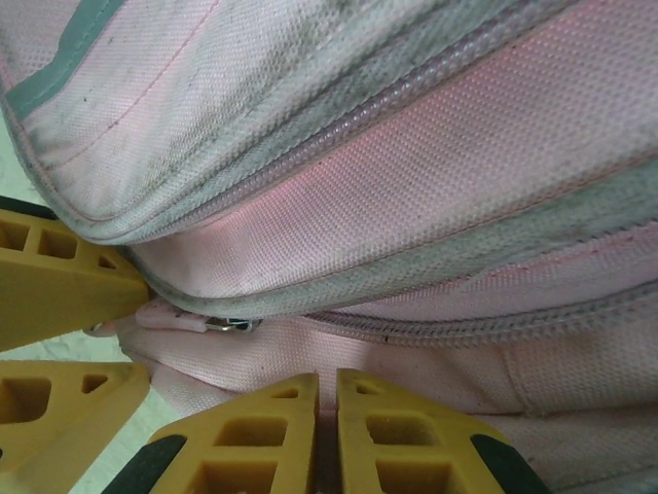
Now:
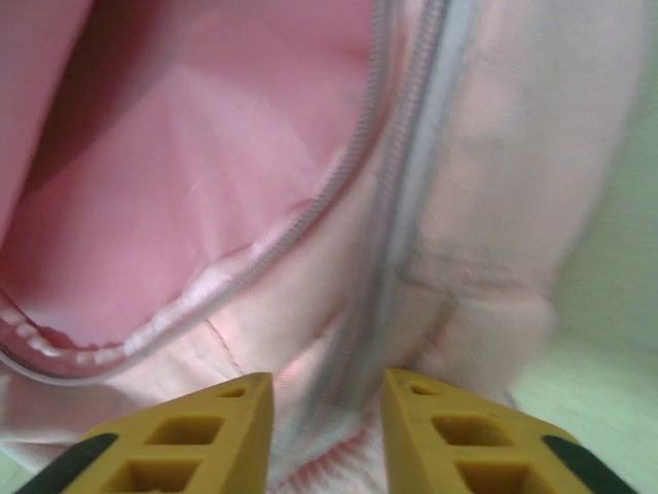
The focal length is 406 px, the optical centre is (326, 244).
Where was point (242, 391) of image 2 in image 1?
on the gripper
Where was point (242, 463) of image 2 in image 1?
on the gripper
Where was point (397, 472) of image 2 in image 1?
on the gripper
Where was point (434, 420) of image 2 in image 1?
on the gripper
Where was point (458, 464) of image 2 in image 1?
on the gripper
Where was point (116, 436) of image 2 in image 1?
on the gripper
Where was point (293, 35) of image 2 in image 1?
out of view
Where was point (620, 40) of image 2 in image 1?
out of view
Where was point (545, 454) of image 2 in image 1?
on the gripper
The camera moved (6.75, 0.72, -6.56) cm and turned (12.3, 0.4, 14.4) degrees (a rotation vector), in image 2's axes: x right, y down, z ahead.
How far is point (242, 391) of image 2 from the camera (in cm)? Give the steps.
Match in image 1: it moves with the camera, so can't triangulate
Estimated depth ≈ 8.1 cm
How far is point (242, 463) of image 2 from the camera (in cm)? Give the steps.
Match in image 1: it moves with the camera, so can't triangulate
Estimated depth ≈ 6.4 cm
